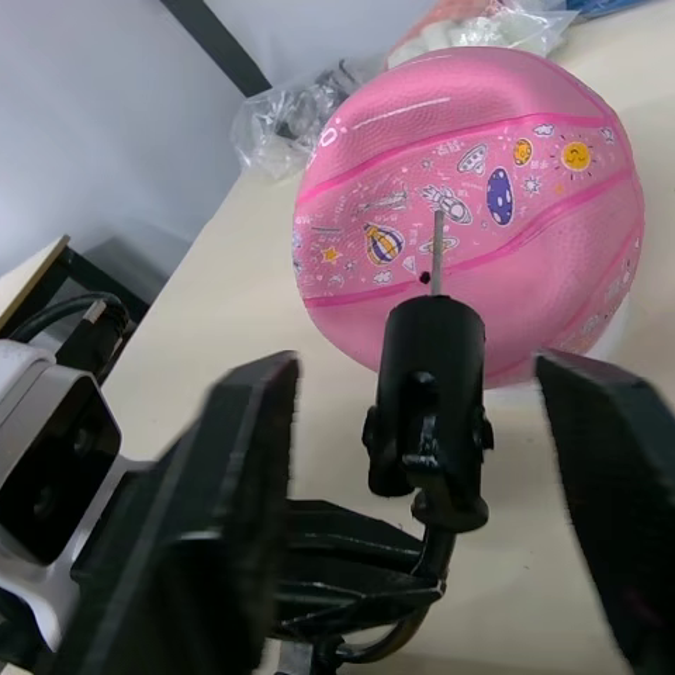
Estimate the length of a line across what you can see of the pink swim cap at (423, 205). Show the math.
Real size ≈ 15.4 cm
Endpoints: (302, 188), (640, 238)
Size in the image = √((640 − 302)² + (238 − 188)²) = 342 px
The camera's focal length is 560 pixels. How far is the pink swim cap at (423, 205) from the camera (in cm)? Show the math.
Distance = focal length × real size / size in the image = 560 × 15.4 / 342 = 25.2 cm
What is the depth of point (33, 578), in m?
0.15
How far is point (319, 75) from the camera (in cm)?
66.4
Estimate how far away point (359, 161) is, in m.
0.26
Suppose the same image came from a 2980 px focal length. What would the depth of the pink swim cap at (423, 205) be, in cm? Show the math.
Distance = focal length × real size / size in the image = 2980 × 15.4 / 342 = 134.2 cm
